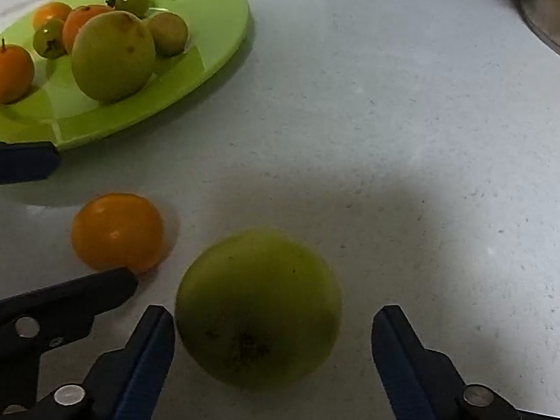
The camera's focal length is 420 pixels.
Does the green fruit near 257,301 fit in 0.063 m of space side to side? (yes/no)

yes

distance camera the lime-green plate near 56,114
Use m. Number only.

0.224

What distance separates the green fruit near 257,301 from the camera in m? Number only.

0.107

